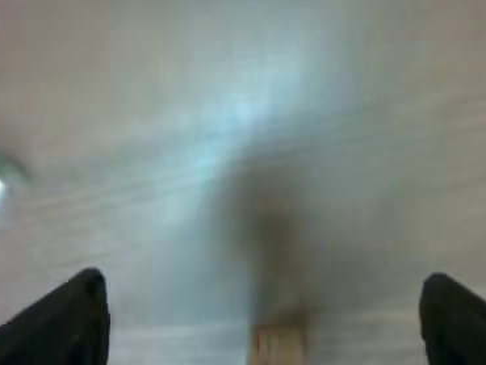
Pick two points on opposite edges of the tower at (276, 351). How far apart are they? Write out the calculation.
Actual size ≈ 3.0 cm
Opposite edges: (248, 351), (304, 351)
Apparent size = 304 − 248 = 56 px
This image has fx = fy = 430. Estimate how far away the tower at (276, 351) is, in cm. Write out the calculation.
Distance = focal length × actual size / apparent size = 430 × 3.0 / 56 = 23.0 cm
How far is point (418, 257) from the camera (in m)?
0.261
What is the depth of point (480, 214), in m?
0.263
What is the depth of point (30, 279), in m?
0.255
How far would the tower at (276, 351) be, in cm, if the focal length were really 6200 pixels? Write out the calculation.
Distance = focal length × actual size / apparent size = 6200 × 3.0 / 56 = 332.1 cm
